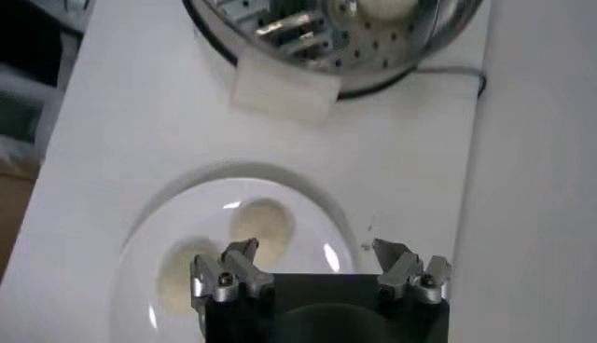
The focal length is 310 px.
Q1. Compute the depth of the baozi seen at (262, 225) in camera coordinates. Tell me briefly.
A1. I'd estimate 41 cm.

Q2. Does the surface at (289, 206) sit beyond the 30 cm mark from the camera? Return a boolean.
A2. true

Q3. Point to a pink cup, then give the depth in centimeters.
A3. This photo doesn't show any pink cup.

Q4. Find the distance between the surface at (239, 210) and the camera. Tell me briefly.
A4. It's about 41 cm away.

